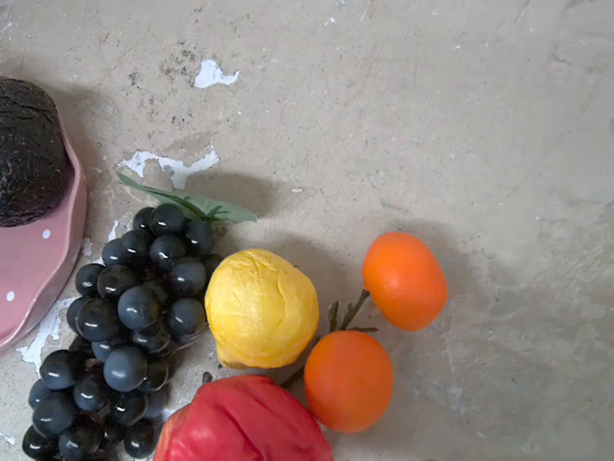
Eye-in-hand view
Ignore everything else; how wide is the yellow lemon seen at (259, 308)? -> 0.052 meters
